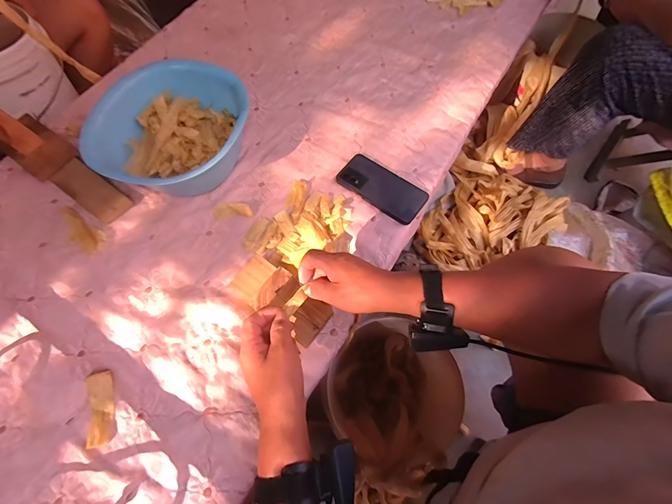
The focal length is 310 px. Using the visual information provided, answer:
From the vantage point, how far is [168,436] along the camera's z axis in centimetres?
44.6

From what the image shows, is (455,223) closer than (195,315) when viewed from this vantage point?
No

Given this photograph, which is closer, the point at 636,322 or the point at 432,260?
the point at 636,322

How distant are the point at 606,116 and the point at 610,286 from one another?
0.60 metres

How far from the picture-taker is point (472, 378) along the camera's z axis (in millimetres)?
800

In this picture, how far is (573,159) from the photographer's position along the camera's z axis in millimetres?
950

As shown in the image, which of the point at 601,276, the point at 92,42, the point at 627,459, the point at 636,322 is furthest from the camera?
the point at 92,42

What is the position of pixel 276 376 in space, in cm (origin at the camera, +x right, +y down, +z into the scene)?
(-6.4, 13.4, 33.2)

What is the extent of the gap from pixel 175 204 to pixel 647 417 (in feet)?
2.19

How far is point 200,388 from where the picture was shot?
46.5cm

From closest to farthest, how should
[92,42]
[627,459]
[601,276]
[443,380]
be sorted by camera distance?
[627,459], [601,276], [443,380], [92,42]

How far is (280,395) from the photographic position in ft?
1.07

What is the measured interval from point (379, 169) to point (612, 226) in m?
0.69

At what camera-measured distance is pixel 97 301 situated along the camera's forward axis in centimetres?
51.7

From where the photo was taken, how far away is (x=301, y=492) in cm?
29.5

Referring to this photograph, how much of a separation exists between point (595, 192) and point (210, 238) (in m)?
1.10

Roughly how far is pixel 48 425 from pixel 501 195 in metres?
1.02

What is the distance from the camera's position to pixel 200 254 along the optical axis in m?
0.54

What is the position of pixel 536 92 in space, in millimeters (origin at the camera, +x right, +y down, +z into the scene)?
(538, -427, 820)

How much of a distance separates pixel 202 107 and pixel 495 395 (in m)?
0.78

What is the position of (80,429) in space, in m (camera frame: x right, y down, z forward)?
(-0.367, 0.256, 0.447)

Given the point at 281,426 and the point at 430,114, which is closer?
the point at 281,426

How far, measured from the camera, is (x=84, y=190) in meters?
0.57
